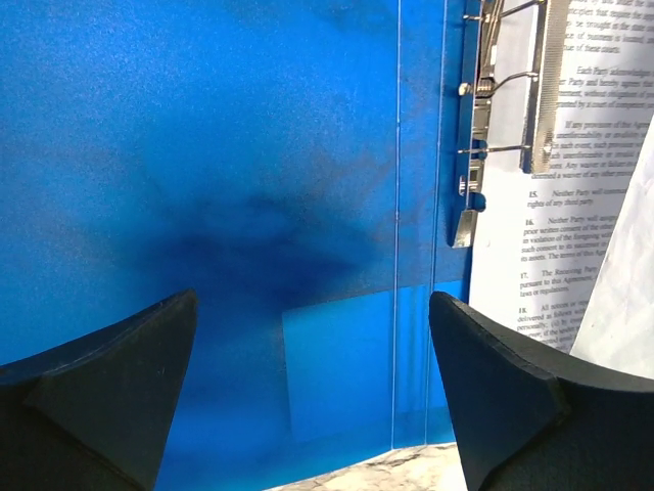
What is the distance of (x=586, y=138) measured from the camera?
0.176 meters

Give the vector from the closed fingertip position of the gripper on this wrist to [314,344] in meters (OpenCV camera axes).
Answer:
(-0.001, 0.024, 0.032)

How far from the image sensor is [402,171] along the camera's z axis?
0.165 meters

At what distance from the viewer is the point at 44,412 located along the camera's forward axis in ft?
0.227

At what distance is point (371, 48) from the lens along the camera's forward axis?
147 millimetres

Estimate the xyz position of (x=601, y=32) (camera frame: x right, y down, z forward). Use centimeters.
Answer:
(11.0, -8.9, 16.1)

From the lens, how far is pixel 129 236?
14.8cm

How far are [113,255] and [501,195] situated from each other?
160 mm

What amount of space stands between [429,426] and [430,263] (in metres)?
0.094

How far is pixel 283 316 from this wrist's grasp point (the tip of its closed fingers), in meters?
0.030

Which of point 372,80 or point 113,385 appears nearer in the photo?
point 113,385

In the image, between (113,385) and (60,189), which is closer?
(113,385)

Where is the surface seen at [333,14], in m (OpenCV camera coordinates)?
(0.001, -0.083, 0.141)

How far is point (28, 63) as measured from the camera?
12.5cm

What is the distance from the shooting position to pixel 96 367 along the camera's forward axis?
84mm

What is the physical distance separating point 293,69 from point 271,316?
99 mm

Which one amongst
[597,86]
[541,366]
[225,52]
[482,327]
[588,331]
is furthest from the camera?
[588,331]

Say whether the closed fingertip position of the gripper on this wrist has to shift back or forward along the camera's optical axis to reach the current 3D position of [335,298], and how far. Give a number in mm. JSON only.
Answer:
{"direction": "forward", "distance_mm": 28}

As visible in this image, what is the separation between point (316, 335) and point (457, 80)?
0.400 ft

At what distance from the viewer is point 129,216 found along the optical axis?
146 mm

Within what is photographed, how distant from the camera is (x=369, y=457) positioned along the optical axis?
21.0cm

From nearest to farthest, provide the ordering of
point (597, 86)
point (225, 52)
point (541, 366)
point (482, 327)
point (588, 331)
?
point (541, 366), point (482, 327), point (225, 52), point (597, 86), point (588, 331)

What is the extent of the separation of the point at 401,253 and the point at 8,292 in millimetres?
153

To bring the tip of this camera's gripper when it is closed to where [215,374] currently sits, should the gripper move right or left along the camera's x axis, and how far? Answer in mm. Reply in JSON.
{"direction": "left", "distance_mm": 44}

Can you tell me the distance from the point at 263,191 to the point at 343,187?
0.032 metres

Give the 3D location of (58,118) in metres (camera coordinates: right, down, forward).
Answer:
(-0.090, -0.044, 0.132)
